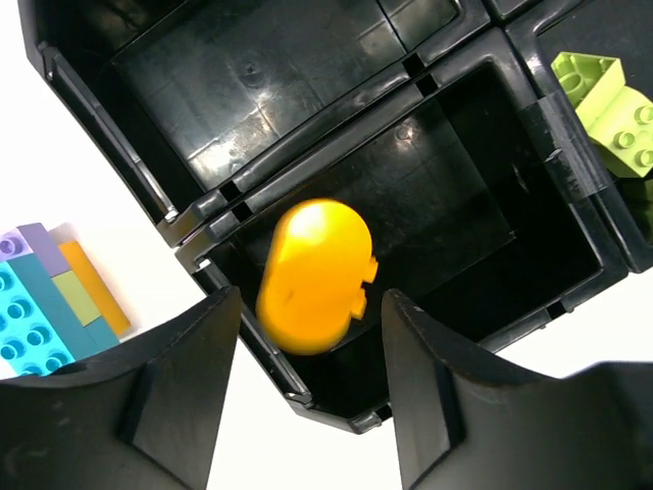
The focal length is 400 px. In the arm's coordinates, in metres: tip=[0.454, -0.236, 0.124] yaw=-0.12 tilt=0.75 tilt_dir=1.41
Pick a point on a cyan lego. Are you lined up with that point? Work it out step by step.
Cyan lego: at (33, 347)
Spot straight below the gripper: (308, 257)
Gap right in the picture: about -0.139 m
Gap up in the picture: about -0.037 m
Picture right, in the arm's axes = (cos(yaw), sin(yaw)) = (cos(-0.12), sin(-0.12)) = (0.993, -0.120)
Picture up, in the arm's axes = (-sin(yaw), cos(yaw)) = (0.120, 0.993)
Move = gap right * picture right + gap up * picture up = -0.139 * (0.993, -0.120) + (-0.037) * (0.120, 0.993) = (-0.142, -0.020) m
Goal = tip + move = (0.454, -0.236) + (-0.142, -0.020) = (0.312, -0.256) m
Distance to move = sqrt((-0.142)^2 + (-0.020)^2) = 0.143 m
Lined up (within 0.02 m)? 0.143 >= 0.02, so no
